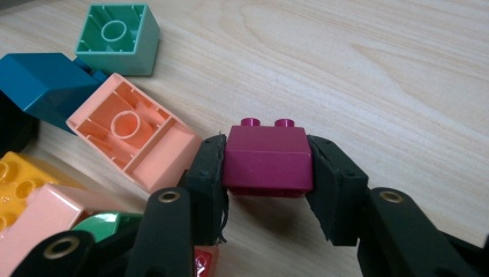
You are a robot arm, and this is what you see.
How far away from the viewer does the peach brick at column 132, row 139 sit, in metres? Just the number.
0.108
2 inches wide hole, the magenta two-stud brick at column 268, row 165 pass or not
yes
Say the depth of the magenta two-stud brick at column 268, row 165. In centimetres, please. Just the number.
8.1
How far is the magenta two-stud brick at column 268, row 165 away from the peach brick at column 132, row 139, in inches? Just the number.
2.5
